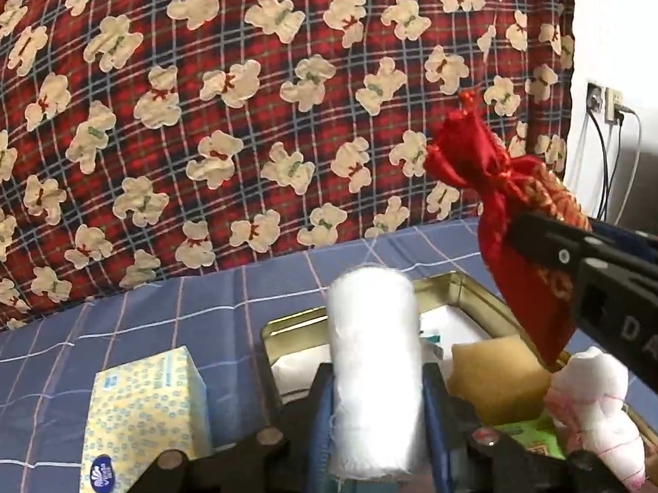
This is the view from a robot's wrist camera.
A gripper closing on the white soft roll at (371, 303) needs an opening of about 0.03 m.
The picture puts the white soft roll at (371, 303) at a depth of 0.12 m.
